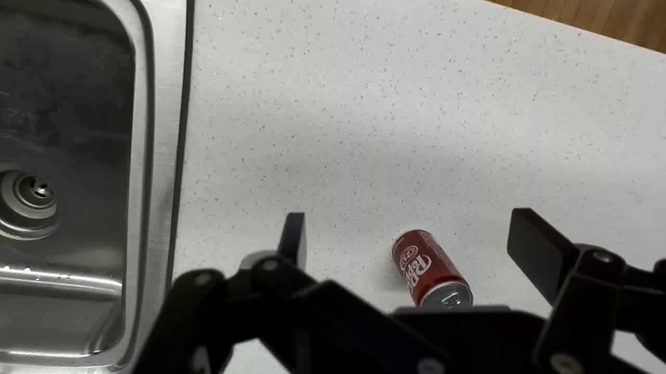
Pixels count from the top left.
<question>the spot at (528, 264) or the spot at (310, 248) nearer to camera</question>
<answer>spot at (528, 264)</answer>
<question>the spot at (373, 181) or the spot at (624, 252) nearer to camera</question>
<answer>spot at (373, 181)</answer>
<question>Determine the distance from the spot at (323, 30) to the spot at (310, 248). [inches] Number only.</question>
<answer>9.5</answer>
